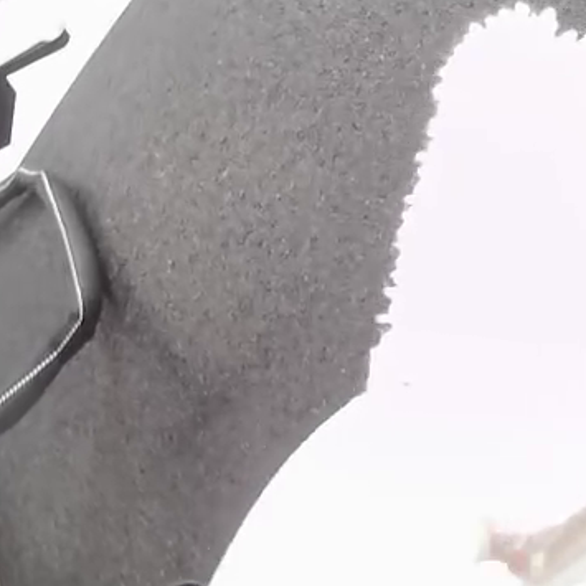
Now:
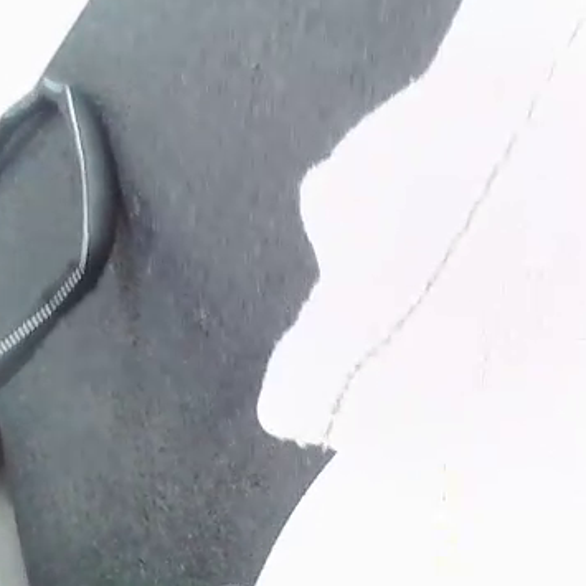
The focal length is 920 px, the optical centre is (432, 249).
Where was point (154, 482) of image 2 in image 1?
[132, 502]
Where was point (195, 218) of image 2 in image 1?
[168, 272]
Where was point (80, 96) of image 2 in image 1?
[56, 181]
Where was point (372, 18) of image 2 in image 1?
[319, 93]
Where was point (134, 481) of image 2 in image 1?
[113, 505]
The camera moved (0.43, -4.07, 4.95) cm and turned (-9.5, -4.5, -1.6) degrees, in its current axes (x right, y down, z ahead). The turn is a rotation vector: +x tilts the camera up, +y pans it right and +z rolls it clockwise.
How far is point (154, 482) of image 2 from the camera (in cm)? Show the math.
Match in image 1: (132, 502)
Lens distortion: too large to triangulate
Estimated depth: about 29.2 cm
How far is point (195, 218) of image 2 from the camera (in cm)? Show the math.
Match in image 1: (168, 272)
Lens distortion: too large to triangulate
Estimated depth: about 29.8 cm
